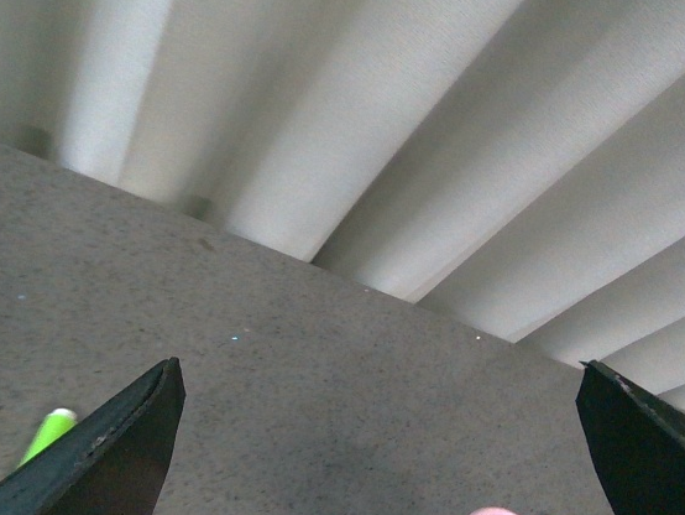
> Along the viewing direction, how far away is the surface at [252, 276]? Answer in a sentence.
The distance between the lens and the surface at [252, 276] is 44.0 cm.
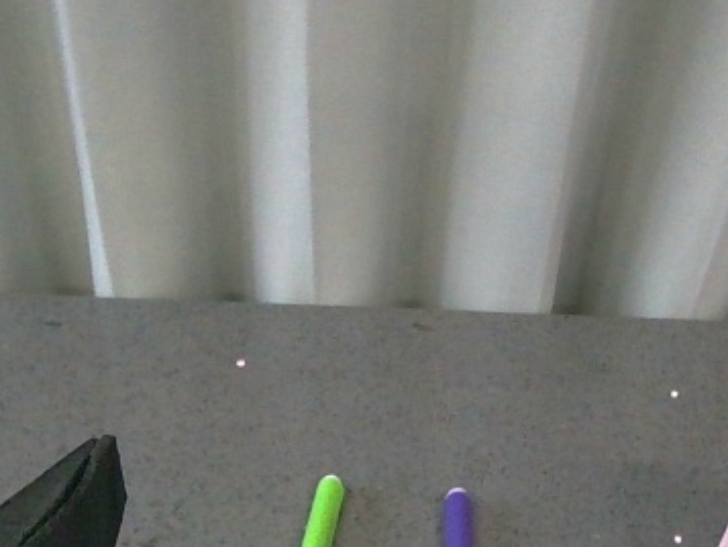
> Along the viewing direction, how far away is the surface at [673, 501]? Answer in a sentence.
The distance between the lens and the surface at [673, 501] is 48.8 cm.
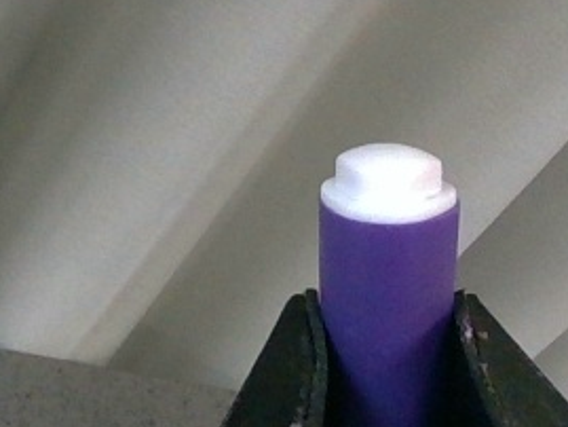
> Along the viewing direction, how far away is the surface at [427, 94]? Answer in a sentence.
The distance between the lens and the surface at [427, 94] is 42.7 cm.
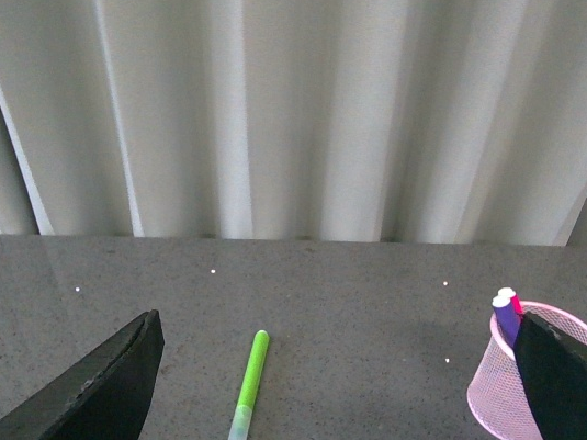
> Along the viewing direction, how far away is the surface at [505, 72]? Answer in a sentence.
The distance between the lens and the surface at [505, 72] is 52.8 cm.
